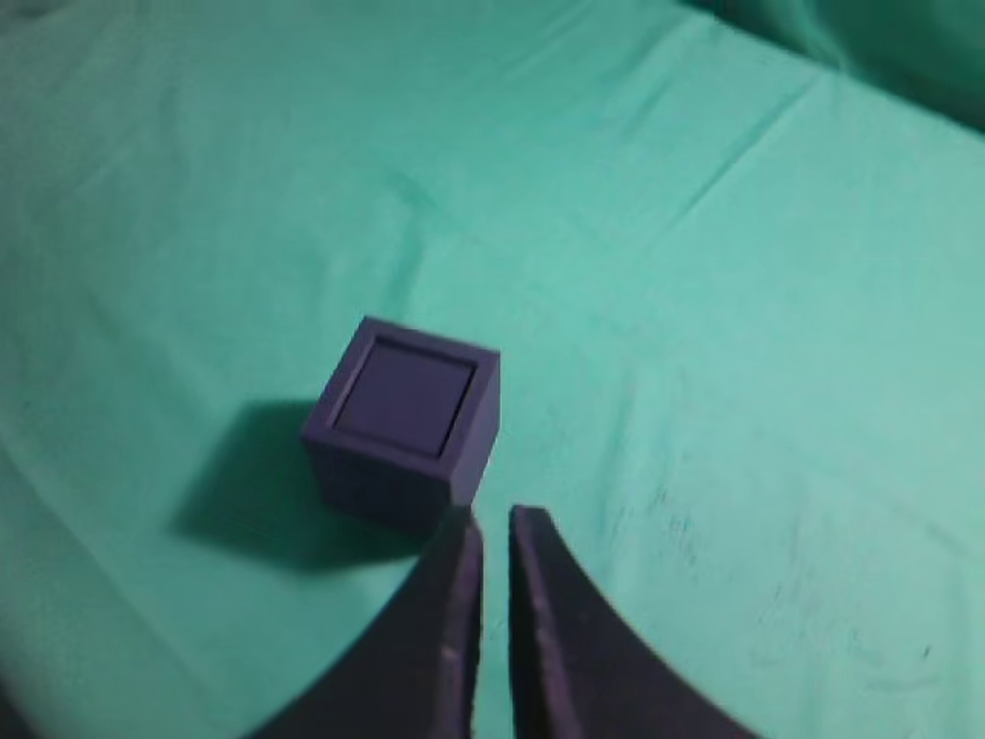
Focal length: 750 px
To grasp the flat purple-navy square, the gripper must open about 0.056 meters.
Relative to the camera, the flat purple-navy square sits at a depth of 0.384 meters.
